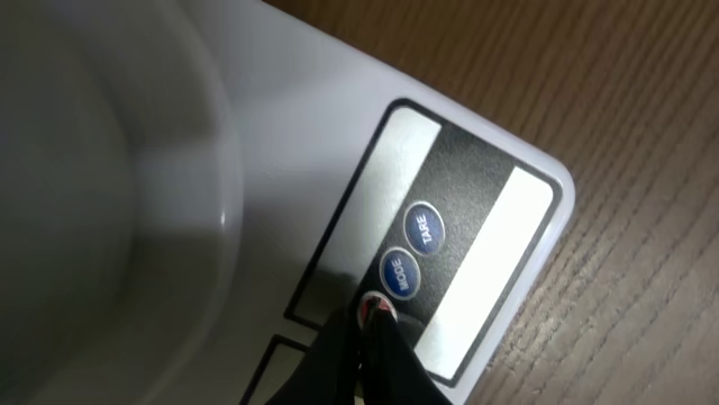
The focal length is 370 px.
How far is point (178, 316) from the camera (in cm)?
8.8
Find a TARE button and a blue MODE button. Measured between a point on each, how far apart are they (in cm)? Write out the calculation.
TARE button: at (422, 223), depth ≈ 10.2 cm
Blue MODE button: at (400, 276), depth ≈ 10.3 cm
Gap in the image plane ≈ 1.6 cm
Depth gap = 10.3 - 10.2 = 0.1 cm
Straight-line distance = sqrt(gap in the image plane^2 + depth gap^2) = sqrt(1.6^2 + 0.1^2) = 1.6 cm
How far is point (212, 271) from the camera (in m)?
0.087
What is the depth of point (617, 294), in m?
0.121
